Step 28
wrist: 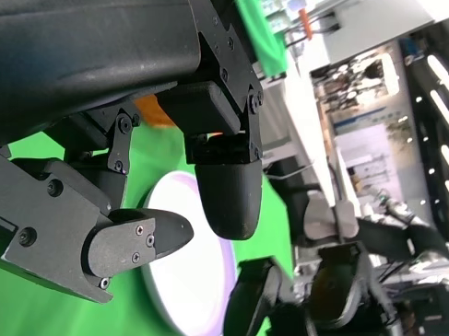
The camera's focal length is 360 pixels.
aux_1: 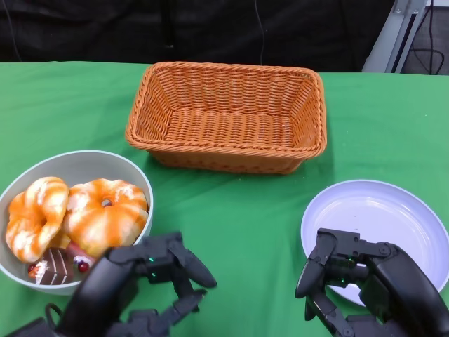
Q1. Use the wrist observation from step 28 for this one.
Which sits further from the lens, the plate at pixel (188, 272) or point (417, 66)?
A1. point (417, 66)

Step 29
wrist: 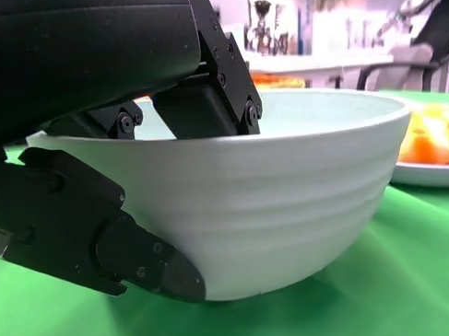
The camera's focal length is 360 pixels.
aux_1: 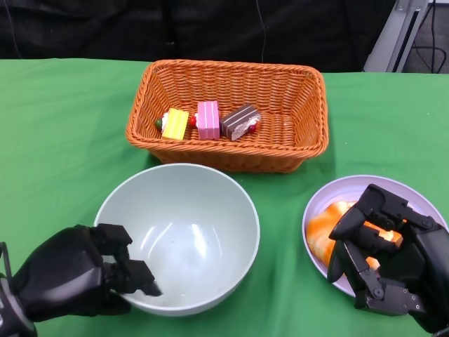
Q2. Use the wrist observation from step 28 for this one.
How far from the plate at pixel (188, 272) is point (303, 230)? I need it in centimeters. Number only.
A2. 165.3

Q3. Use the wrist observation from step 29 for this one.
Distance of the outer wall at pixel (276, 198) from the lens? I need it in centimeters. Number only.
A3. 13.5

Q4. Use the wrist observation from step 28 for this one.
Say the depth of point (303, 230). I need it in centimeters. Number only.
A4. 200.1

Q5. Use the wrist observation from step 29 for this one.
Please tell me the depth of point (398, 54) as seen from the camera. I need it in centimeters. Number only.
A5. 190.5

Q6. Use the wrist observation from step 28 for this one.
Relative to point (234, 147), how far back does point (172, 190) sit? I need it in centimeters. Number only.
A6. 29.5

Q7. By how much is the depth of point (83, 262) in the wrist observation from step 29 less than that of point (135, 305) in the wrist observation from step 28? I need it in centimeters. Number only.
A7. 23.2

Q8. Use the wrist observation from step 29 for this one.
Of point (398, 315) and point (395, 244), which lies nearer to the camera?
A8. point (398, 315)

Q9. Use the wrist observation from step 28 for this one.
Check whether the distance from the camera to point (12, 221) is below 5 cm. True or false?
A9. False.

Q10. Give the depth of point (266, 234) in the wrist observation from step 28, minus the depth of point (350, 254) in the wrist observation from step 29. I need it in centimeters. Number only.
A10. 51.4

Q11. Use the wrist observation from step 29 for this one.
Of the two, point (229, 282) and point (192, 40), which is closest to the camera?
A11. point (192, 40)

